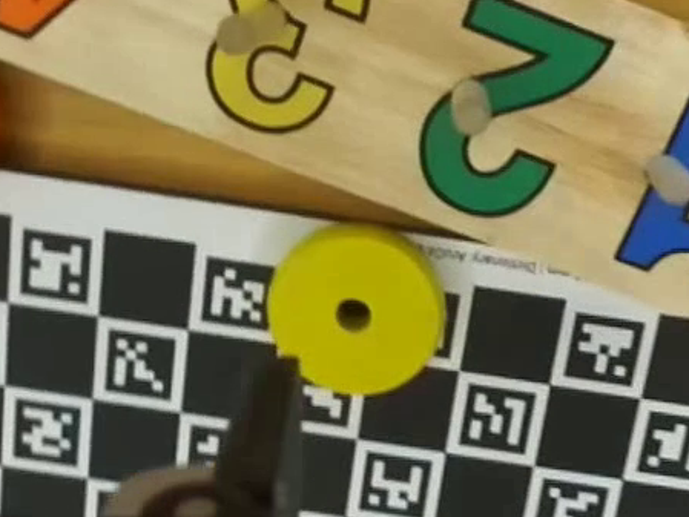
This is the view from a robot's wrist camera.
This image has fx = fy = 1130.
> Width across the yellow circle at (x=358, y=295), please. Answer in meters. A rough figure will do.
0.04 m.
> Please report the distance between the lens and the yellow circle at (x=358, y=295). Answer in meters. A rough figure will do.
0.23 m.
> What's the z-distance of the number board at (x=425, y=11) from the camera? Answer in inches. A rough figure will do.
8 in.
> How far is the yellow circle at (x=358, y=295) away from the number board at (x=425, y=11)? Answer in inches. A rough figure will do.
2 in.
